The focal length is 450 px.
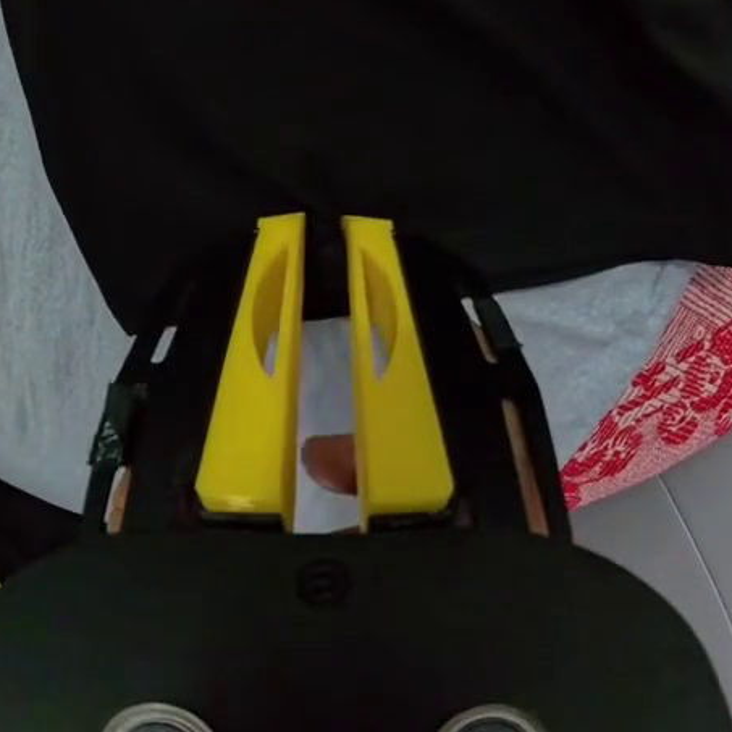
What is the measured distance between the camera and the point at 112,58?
0.104 metres

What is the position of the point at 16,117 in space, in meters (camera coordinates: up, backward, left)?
(0.080, -0.113, 0.125)

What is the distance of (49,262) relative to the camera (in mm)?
152

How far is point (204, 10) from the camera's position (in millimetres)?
98

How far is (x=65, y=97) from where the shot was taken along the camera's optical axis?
11.0cm

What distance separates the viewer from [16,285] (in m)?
0.158

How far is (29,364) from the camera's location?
0.625ft

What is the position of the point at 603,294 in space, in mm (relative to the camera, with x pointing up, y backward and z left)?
(25, -177, -101)

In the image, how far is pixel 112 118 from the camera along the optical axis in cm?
11.8

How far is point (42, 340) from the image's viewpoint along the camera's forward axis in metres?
0.179

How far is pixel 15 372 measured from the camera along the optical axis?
194 millimetres
